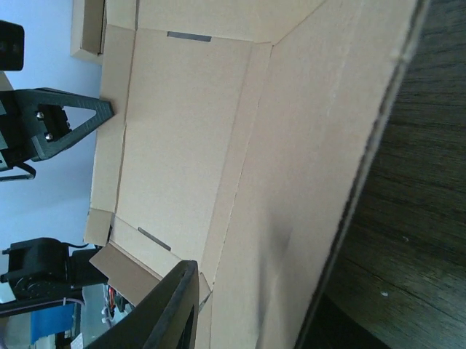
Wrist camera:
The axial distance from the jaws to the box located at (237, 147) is 13.6 centimeters.
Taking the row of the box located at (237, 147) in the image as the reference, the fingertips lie below it.
